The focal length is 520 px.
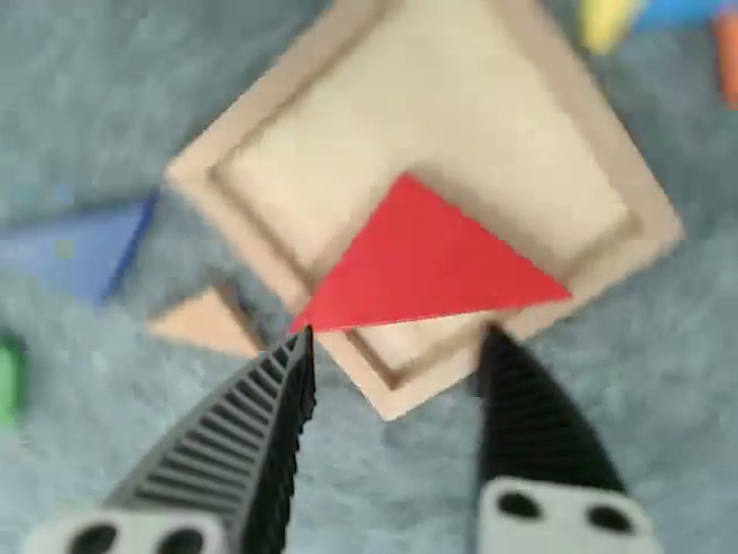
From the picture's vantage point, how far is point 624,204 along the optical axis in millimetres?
156

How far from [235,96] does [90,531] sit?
0.417 ft

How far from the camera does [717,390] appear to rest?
0.607 feet

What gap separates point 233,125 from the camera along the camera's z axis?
156 mm

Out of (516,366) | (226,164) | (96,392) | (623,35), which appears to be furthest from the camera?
(96,392)

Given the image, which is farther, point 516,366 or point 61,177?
point 61,177

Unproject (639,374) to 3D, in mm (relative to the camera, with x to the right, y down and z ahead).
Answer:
(97, 35, 181)

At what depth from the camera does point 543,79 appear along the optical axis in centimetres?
14.1

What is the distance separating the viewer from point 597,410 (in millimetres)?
189

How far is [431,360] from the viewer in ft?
0.601

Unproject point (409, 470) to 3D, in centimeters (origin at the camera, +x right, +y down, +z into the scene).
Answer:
(2.1, 8.2, 22.0)

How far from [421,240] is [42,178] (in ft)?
0.430

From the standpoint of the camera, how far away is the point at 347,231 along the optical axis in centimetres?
17.0

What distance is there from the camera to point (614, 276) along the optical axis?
0.526 feet

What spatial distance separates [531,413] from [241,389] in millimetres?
55

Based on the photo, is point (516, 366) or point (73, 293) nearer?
point (516, 366)

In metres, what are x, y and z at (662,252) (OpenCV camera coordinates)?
(0.092, -0.007, 0.160)

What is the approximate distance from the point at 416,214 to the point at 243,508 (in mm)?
103

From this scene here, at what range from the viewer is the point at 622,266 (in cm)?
15.9

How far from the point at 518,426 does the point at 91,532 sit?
0.068 metres

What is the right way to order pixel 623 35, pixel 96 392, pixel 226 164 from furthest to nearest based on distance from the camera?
pixel 96 392 > pixel 226 164 > pixel 623 35

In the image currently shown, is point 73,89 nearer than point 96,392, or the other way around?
point 73,89

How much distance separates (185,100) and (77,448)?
15.9cm
